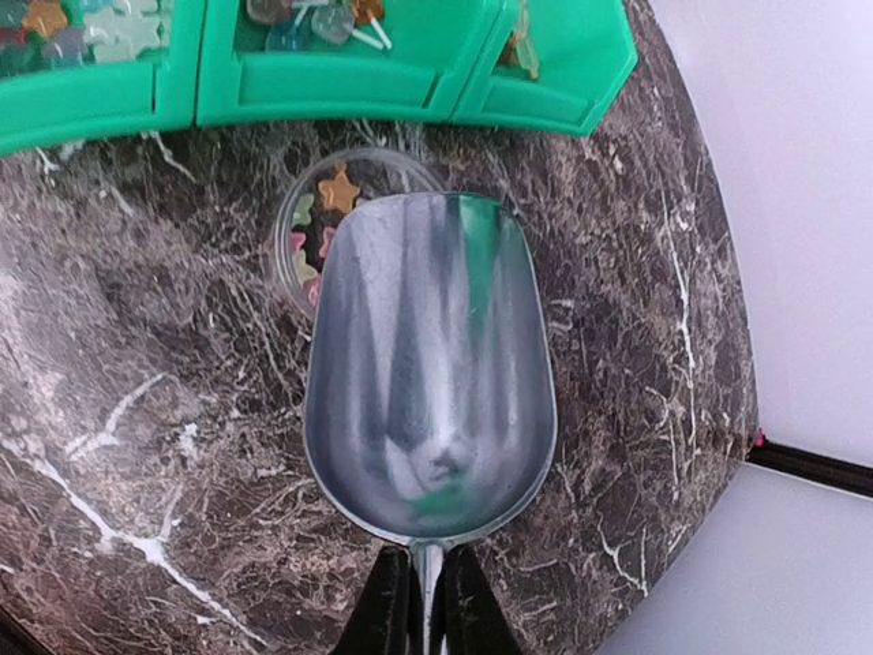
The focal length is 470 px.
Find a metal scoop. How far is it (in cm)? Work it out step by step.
Pixel: (431, 416)
Edge pixels: (306, 418), (555, 418)
Size in the image = 555 − 306 = 249 px
Physical size ≈ 5.8 cm
Depth = focal length × physical size / size in the image = 470 × 5.8 / 249 = 10.9 cm
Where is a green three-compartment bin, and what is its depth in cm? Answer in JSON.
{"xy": [213, 74], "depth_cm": 13.7}
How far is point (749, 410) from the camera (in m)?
0.513
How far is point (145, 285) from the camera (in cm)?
19.9
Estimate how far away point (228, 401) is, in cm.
22.3
